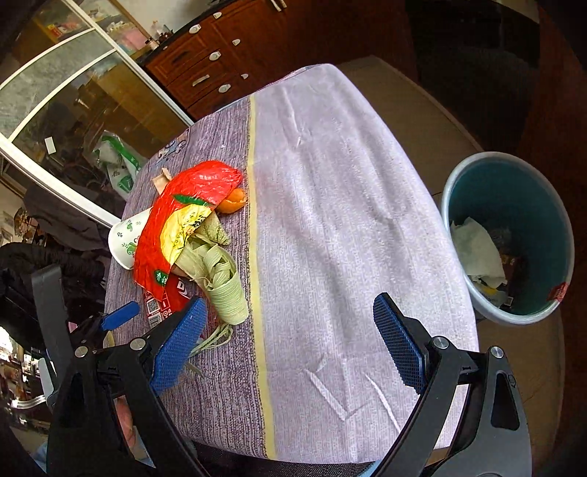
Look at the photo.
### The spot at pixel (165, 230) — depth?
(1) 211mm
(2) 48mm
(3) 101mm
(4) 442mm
1

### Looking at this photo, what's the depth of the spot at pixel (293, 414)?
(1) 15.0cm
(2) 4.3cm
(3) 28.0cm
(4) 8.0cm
1

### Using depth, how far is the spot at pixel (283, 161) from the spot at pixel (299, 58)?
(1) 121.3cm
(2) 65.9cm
1

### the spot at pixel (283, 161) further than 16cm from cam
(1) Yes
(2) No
1

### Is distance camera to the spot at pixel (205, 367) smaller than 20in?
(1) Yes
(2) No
1

